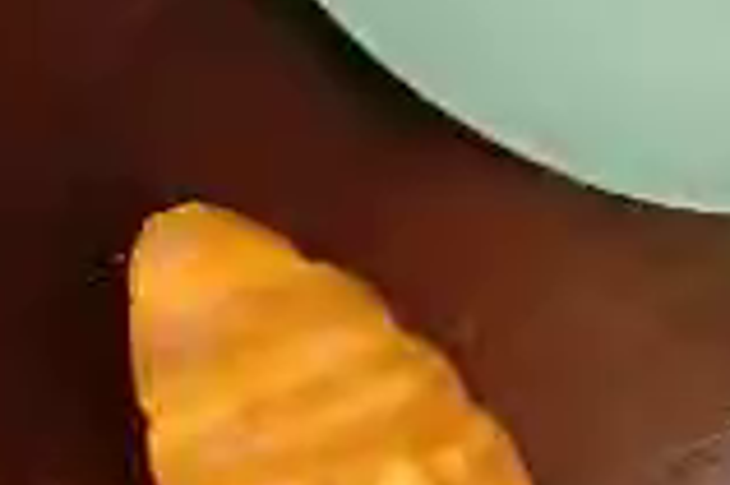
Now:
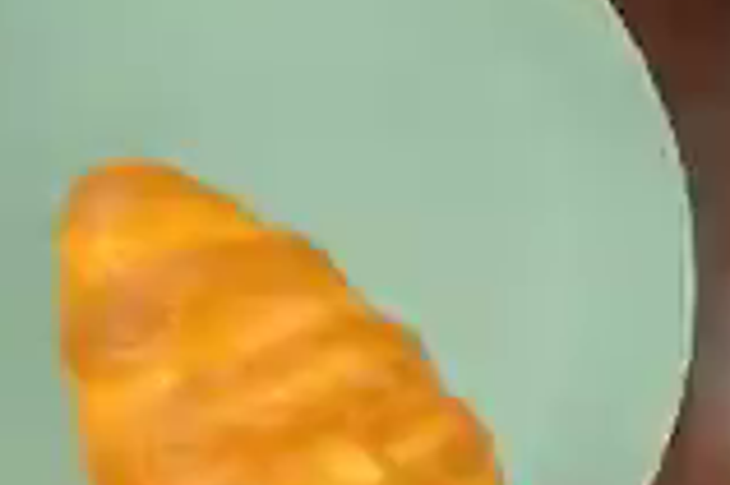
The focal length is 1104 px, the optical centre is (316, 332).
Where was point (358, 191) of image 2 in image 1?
out of view
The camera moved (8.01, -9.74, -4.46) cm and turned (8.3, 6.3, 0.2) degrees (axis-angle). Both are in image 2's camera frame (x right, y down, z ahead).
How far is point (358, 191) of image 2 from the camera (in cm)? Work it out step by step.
Same point in image 1: out of view, so can't triangulate
Estimated depth ≈ 30.6 cm
